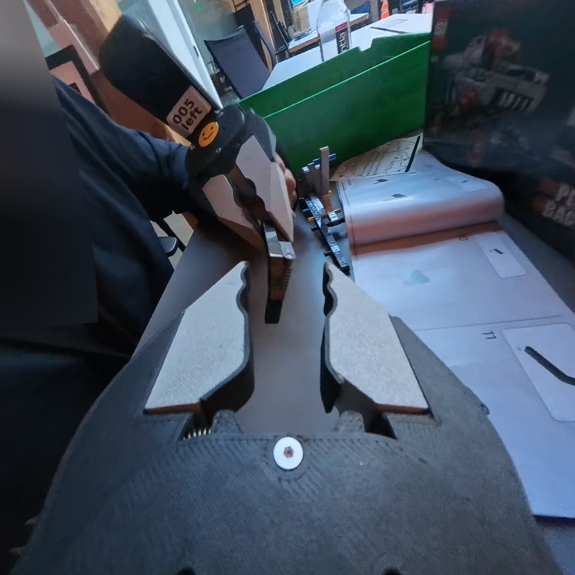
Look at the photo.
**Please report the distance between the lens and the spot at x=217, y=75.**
That's 181.4 inches.

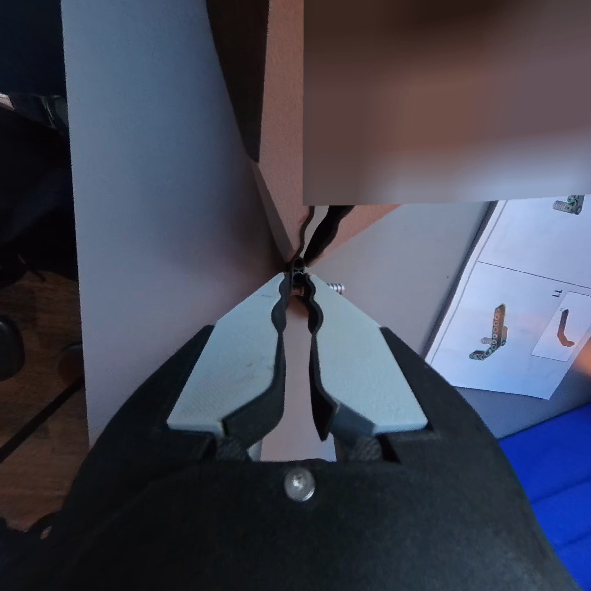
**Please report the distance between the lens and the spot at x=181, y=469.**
That's 2.1 inches.

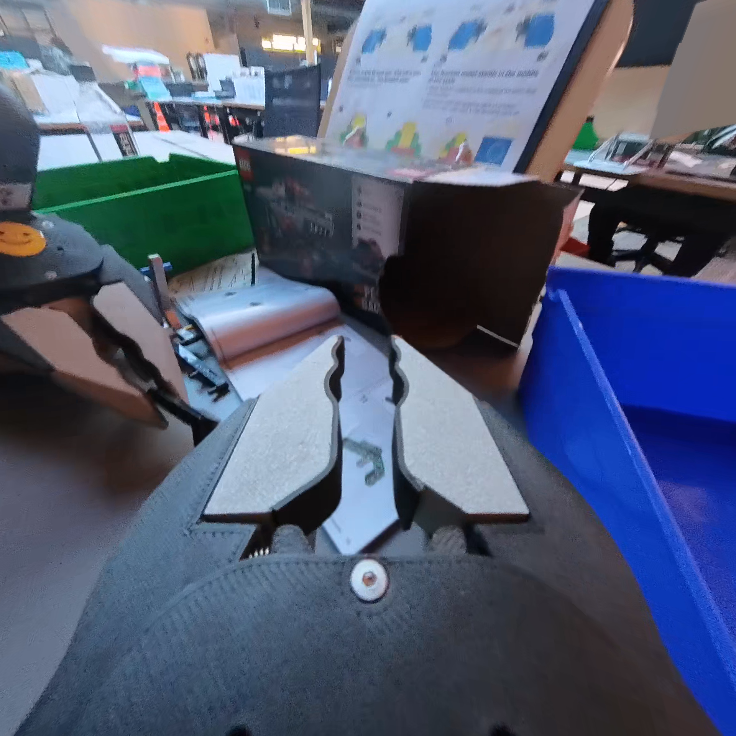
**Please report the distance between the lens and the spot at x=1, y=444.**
That's 8.6 inches.

